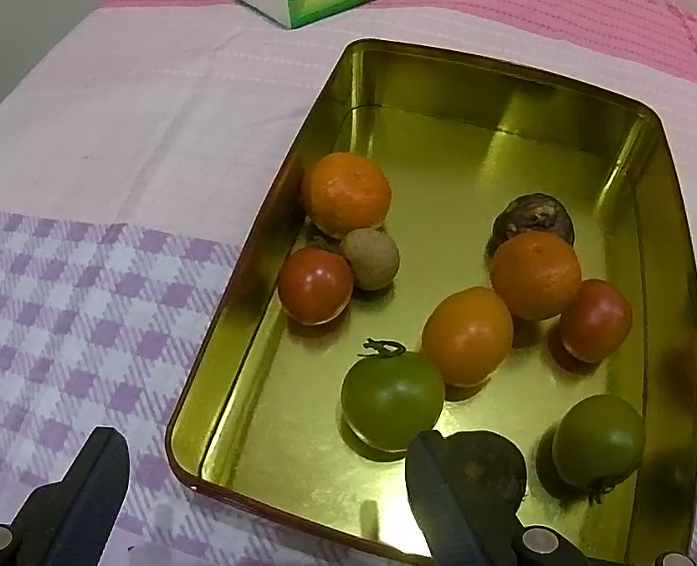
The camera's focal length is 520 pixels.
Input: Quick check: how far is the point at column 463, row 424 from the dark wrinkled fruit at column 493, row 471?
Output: 3.7 cm
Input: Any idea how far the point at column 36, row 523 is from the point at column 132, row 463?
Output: 12.2 cm
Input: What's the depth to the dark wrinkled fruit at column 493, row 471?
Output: 15.8 cm
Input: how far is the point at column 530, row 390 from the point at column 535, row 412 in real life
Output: 1.0 cm
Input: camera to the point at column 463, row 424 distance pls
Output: 19.4 cm
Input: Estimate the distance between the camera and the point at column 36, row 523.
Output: 6.9 cm
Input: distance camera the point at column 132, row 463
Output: 18.2 cm
